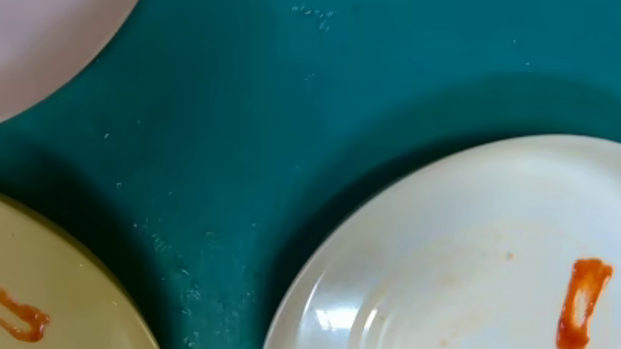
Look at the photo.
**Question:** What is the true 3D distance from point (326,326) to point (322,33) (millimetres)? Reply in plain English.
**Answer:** The distance separating point (326,326) and point (322,33) is roughly 104 millimeters.

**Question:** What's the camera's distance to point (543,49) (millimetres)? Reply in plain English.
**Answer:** Point (543,49) appears at a camera distance of 170 millimeters.

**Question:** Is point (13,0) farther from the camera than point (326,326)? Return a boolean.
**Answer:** false

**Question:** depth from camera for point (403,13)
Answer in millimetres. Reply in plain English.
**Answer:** From the lens, point (403,13) is about 160 millimeters away.

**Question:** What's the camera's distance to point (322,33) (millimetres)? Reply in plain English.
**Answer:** In camera coordinates, point (322,33) has a depth of 159 millimeters.

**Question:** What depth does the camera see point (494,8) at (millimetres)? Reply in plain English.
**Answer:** Point (494,8) sits 164 millimeters from the camera.

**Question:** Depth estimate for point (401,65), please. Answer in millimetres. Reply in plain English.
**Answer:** The range from the camera to point (401,65) is 165 millimeters.

